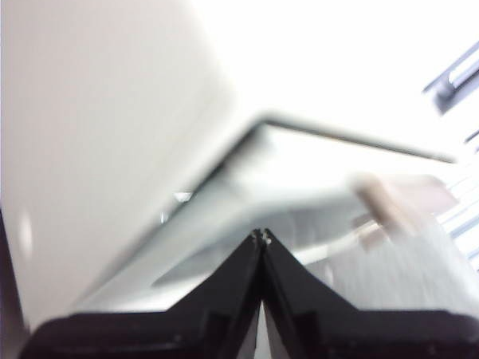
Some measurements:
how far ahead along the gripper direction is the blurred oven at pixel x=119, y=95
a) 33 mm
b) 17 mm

a

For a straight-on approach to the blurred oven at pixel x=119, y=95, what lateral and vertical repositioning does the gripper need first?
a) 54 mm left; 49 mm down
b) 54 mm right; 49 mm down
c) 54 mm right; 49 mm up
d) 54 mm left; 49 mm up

d

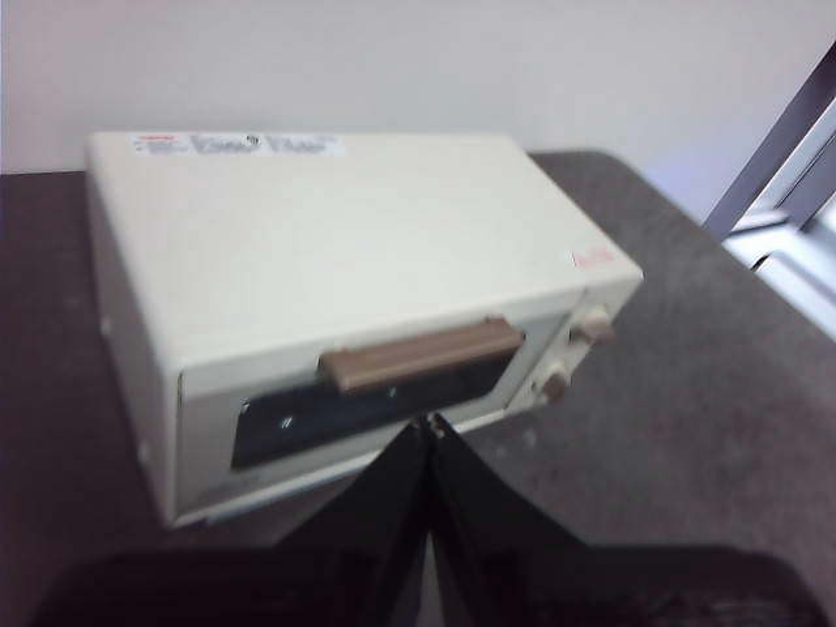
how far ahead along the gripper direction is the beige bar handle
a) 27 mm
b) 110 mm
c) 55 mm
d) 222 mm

d

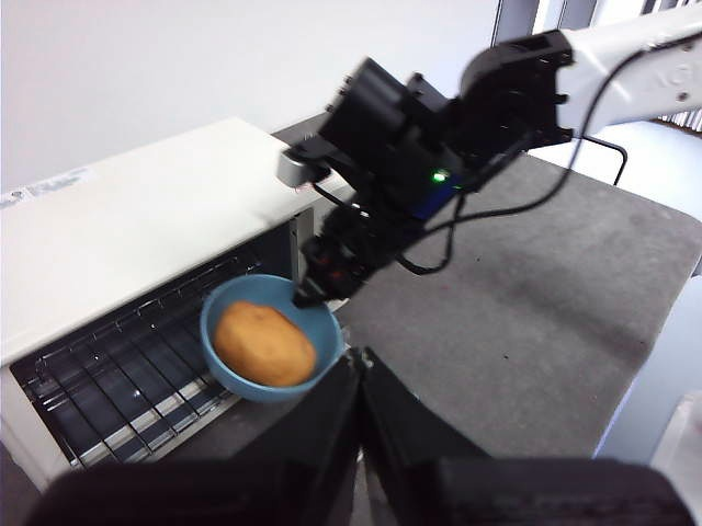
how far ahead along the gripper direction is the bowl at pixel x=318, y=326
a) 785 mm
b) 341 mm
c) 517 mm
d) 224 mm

b

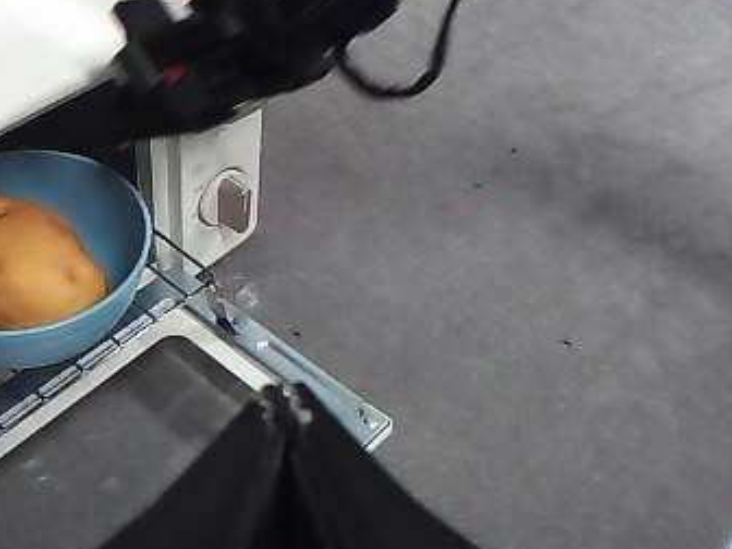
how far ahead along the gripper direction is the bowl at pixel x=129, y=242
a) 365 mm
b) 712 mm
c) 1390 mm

a

